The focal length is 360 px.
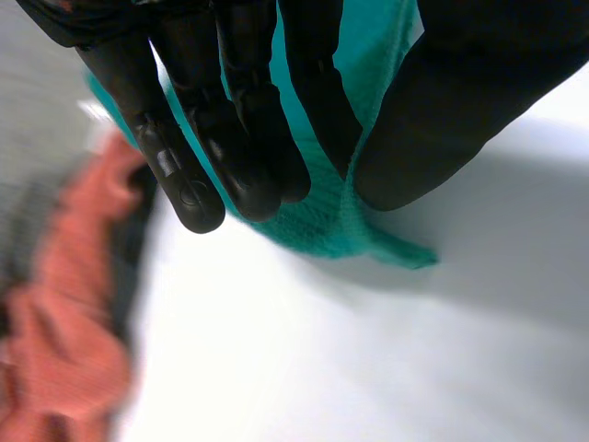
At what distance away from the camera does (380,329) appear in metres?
0.173

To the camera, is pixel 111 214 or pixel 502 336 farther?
pixel 111 214

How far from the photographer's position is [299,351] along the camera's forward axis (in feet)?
0.667

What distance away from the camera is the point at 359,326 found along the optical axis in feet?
0.594

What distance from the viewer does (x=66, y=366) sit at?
11.72 inches

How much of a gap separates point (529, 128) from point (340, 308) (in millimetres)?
122

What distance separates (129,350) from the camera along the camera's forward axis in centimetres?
32.6

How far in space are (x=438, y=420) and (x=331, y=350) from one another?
0.194 feet

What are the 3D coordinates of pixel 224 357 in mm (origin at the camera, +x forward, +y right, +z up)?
(247, -49, -92)

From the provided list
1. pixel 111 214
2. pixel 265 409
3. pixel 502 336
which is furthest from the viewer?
pixel 111 214

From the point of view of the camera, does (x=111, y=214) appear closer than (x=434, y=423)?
No

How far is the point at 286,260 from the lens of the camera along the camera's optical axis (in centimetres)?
22.7

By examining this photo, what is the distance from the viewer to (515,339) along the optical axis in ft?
0.458

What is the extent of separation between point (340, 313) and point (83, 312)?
0.243m

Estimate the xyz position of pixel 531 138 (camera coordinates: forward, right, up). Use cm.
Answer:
(15.4, 10.2, 3.7)

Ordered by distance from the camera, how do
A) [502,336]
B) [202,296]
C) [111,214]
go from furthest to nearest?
[111,214], [202,296], [502,336]

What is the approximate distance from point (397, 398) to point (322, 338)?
0.160 feet

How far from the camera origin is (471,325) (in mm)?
149

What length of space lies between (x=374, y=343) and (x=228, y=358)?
0.371ft

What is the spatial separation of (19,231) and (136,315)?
142 millimetres

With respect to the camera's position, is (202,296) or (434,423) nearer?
(434,423)

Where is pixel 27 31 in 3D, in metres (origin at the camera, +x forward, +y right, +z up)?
(0.586, -0.438, 0.314)

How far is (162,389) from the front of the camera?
0.943ft
